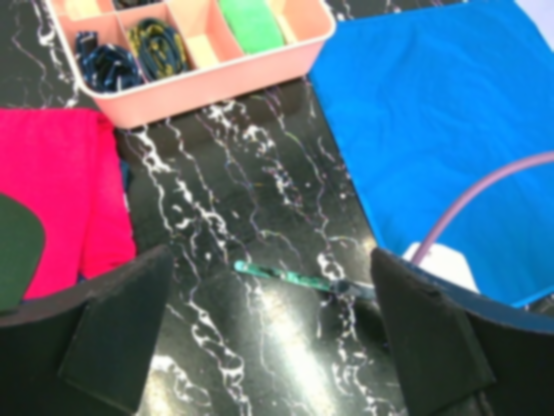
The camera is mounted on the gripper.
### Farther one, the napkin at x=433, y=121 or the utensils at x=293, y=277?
The napkin

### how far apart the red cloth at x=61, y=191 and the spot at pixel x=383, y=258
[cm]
About 34.8 centimetres

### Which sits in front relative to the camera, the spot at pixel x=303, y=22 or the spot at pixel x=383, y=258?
The spot at pixel x=383, y=258

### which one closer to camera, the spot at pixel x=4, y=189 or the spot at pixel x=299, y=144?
The spot at pixel x=4, y=189

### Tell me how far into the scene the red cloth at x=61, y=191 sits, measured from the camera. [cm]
About 35.1 centimetres

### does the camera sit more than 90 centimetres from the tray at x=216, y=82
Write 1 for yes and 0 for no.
0

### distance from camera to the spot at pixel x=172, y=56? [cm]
About 39.8 centimetres

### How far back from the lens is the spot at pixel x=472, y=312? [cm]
About 7.8 centimetres

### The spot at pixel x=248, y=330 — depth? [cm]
About 37.7 centimetres

